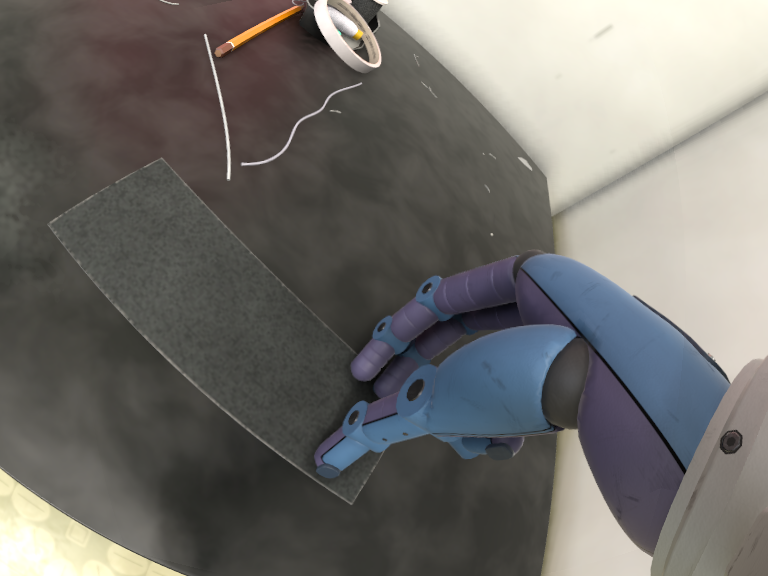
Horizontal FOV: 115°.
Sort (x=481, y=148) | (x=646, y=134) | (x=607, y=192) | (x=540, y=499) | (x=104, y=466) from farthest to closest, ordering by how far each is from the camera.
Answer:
(x=607, y=192) > (x=646, y=134) > (x=481, y=148) > (x=540, y=499) > (x=104, y=466)

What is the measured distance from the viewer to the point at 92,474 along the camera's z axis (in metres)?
0.102

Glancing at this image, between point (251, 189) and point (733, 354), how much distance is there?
1.432ft

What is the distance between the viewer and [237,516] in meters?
0.132

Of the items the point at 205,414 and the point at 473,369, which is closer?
the point at 473,369

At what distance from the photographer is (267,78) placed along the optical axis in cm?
24.5

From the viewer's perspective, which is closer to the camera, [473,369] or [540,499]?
[473,369]

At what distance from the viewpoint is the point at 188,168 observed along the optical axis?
0.588 ft

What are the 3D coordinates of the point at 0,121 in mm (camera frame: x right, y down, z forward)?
(-193, -84, 110)

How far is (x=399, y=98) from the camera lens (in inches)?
14.06

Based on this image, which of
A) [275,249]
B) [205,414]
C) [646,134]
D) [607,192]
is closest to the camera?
[205,414]

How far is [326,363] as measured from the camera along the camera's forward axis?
19.0 centimetres

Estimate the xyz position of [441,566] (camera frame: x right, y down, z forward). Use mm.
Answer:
(33, 161, 180)

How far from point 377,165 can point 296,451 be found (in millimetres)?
212

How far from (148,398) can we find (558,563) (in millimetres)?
381

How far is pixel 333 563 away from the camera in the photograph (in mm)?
146

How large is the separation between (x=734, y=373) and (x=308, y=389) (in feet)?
1.241

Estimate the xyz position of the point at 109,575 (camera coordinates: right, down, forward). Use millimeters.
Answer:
(-569, 596, 489)

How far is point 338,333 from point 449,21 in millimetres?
489

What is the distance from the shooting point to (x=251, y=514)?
13.6 centimetres

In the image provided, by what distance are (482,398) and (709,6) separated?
0.631m

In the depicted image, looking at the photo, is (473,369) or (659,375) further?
(473,369)

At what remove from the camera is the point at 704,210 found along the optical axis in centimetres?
37.1
